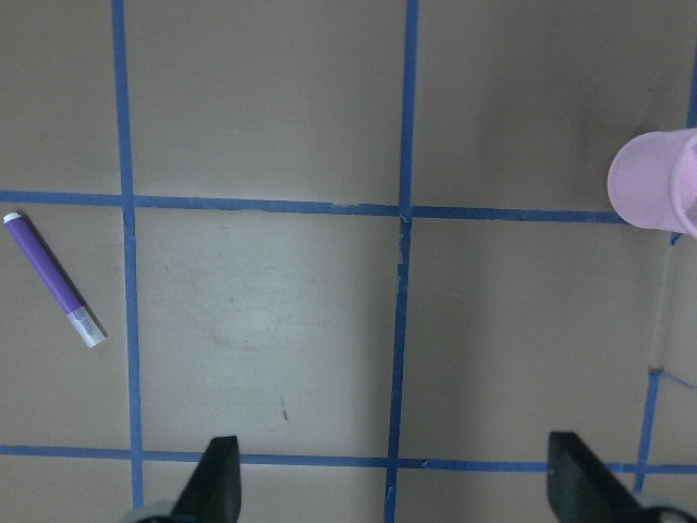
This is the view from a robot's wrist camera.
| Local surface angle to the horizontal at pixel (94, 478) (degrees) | 0 |
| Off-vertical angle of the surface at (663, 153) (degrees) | 3 |
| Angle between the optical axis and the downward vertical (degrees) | 10 |
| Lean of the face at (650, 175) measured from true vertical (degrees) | 4 |
